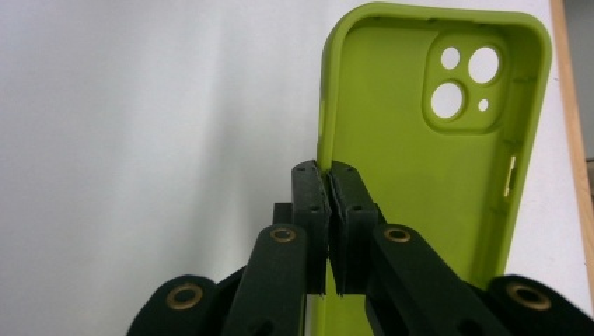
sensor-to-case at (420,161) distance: 0.10 m
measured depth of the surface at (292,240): 0.06 m
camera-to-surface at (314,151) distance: 0.19 m
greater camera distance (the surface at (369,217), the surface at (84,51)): The surface at (84,51)
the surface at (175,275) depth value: 0.14 m
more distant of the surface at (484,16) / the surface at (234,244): The surface at (234,244)
